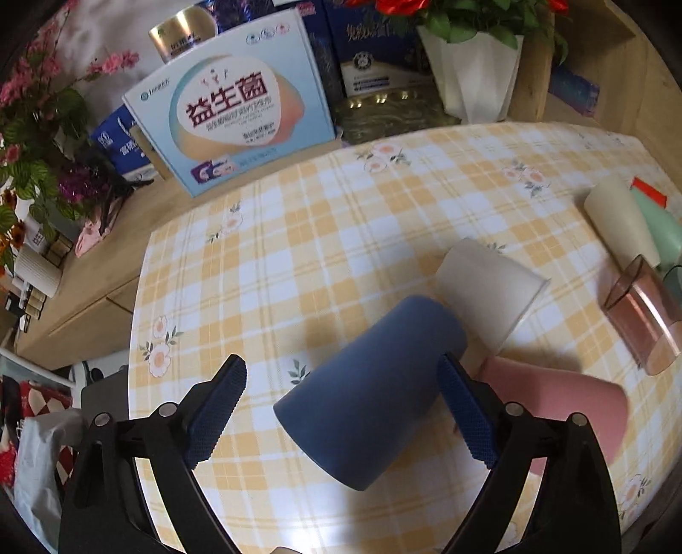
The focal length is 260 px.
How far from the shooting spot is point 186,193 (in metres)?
0.43

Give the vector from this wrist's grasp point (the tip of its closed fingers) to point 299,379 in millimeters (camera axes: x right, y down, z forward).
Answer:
(-30, 39, 60)

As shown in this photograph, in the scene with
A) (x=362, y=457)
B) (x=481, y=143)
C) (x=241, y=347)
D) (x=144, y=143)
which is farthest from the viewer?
(x=144, y=143)

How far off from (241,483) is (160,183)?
0.64 m

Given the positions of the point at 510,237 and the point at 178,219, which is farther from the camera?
the point at 178,219

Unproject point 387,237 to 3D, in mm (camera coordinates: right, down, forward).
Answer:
(45, -42, 240)

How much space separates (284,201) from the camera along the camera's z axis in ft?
0.97

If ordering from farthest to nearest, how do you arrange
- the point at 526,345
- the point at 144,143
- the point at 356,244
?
the point at 144,143 > the point at 356,244 > the point at 526,345

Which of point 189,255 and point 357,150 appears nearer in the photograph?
point 189,255

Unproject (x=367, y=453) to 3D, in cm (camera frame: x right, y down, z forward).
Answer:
(1.3, 7.7, 10.0)

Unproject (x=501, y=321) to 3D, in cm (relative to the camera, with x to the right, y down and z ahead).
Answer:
(9.5, 2.3, 13.1)

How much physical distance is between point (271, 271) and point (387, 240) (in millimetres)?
114

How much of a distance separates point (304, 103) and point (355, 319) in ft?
1.09

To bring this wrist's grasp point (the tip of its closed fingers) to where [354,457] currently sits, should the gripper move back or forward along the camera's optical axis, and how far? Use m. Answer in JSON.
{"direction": "back", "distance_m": 0.033}

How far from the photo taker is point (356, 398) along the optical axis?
11.1cm

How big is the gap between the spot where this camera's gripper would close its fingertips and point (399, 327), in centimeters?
3.5

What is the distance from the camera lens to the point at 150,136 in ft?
0.92

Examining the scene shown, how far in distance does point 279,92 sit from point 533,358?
17.30 inches

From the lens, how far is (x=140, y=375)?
217 millimetres

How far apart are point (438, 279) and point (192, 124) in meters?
0.40

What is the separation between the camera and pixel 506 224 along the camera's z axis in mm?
221

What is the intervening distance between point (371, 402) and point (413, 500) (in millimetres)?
104

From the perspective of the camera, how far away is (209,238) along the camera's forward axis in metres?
0.29

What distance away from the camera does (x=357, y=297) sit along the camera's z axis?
0.21m

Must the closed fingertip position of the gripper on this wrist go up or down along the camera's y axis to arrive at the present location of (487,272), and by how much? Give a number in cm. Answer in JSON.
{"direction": "up", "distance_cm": 4.1}

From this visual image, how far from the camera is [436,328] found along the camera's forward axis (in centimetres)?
13.6

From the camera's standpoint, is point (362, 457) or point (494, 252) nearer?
point (362, 457)
